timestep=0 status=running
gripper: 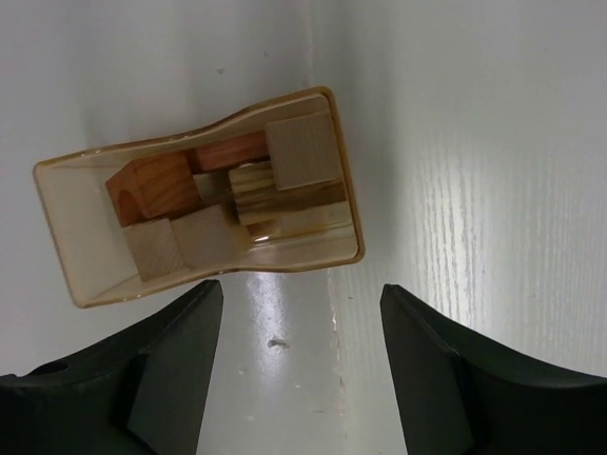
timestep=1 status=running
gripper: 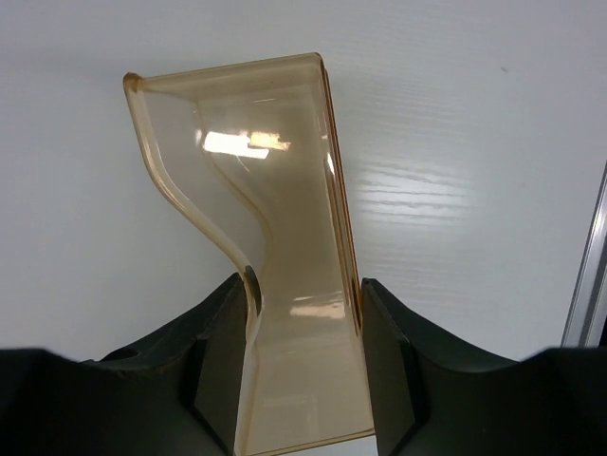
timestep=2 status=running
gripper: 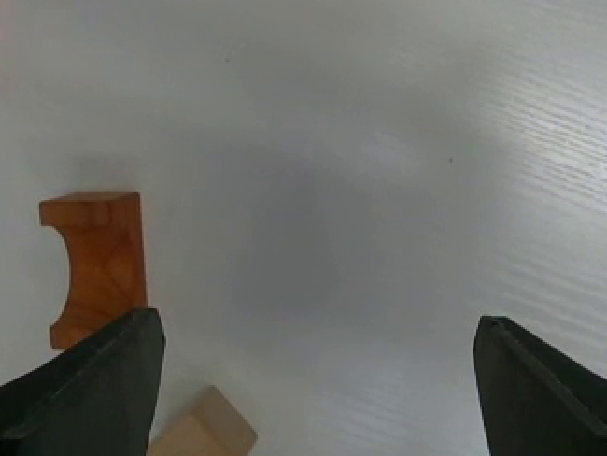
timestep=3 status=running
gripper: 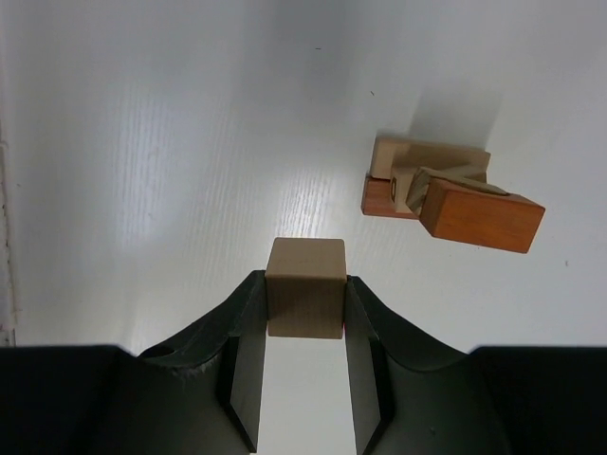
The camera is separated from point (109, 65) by 28 centimeters.
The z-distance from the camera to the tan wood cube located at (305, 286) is 13 centimeters.
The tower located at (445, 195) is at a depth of 21 centimeters.
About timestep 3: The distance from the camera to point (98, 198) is 32 centimeters.
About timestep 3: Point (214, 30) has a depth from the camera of 27 centimeters.
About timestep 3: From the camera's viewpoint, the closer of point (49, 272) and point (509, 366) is point (509, 366).
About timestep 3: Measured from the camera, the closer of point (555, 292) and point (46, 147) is point (46, 147).
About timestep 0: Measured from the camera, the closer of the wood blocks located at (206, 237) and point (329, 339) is the wood blocks located at (206, 237).
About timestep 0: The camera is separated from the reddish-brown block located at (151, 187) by 21 centimeters.
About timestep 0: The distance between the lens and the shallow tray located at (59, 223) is 22 centimeters.
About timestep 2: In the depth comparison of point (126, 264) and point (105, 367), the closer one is point (105, 367).
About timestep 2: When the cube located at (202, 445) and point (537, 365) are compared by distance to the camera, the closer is point (537, 365).
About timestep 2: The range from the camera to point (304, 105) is 29 centimeters.
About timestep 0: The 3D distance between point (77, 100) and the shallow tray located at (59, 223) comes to 10 centimeters.
